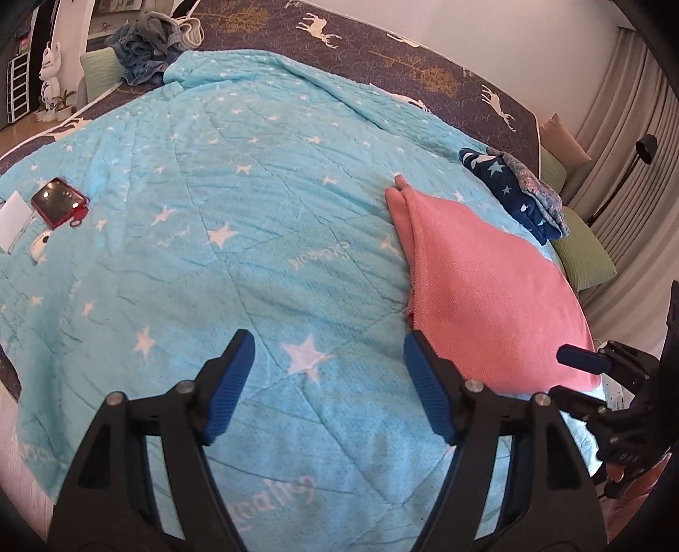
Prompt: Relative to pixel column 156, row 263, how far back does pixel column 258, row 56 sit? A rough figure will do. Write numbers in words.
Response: Twenty-two inches

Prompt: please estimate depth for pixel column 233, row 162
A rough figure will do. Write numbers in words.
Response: Twelve inches

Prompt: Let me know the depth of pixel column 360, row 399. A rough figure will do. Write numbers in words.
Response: Five inches

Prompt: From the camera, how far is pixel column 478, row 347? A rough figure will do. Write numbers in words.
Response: Seven inches

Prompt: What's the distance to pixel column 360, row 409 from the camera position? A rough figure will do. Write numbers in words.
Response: Five inches

